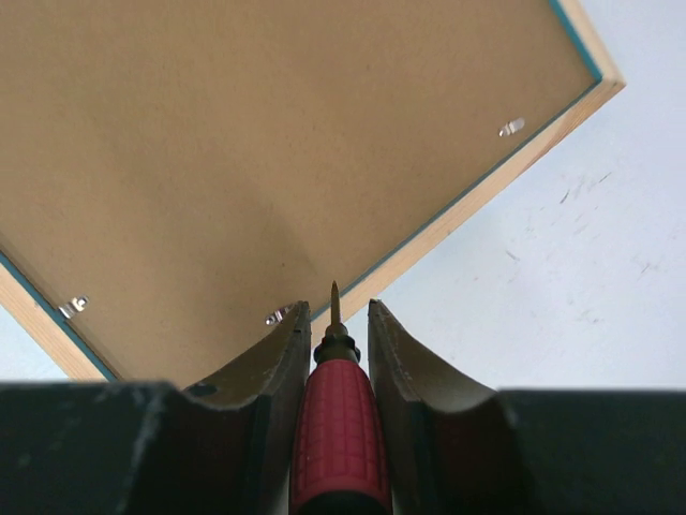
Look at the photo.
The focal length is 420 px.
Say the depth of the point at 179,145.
10.2in
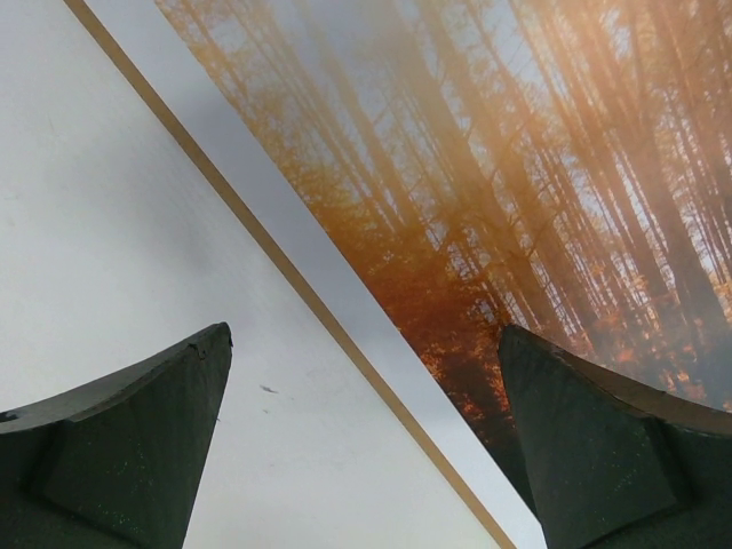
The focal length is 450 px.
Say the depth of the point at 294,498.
9.3in
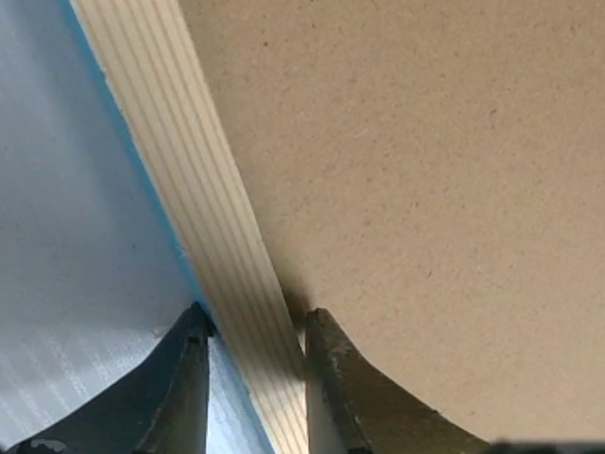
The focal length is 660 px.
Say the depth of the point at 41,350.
5.1in
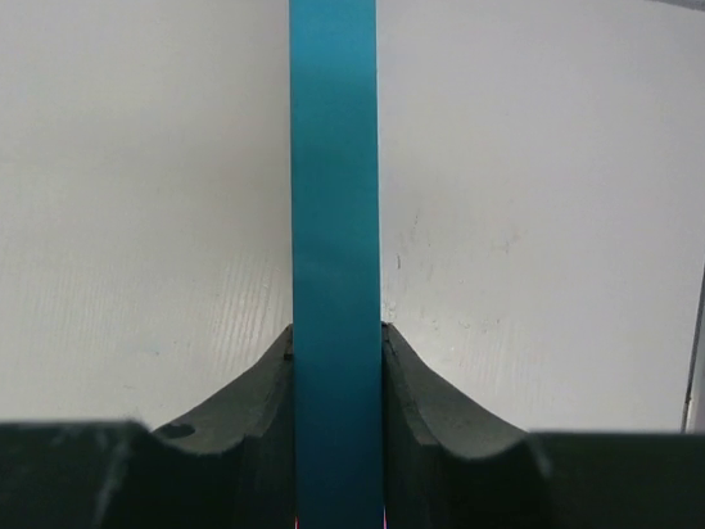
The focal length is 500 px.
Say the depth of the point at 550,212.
18.2in
